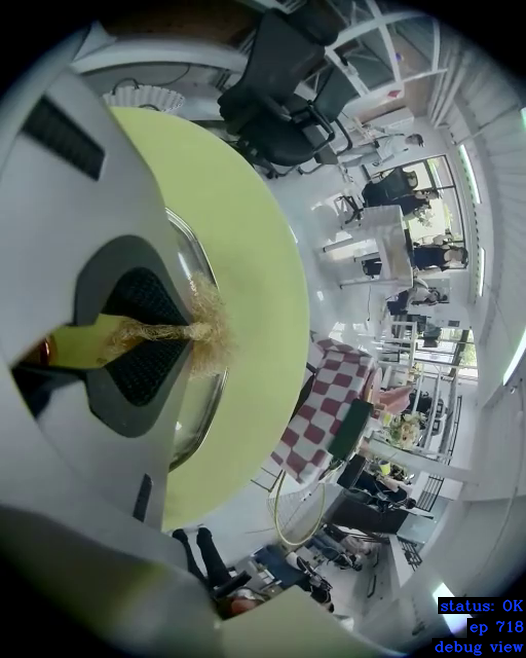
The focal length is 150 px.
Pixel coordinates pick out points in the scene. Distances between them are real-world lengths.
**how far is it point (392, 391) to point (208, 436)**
154.1 cm

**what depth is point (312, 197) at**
139.7 cm

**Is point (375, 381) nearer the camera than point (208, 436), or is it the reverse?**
point (208, 436)

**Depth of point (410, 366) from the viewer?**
257.4 cm

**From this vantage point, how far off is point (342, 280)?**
178.5 cm

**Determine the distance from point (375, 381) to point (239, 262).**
86.1 cm

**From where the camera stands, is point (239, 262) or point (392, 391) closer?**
point (239, 262)

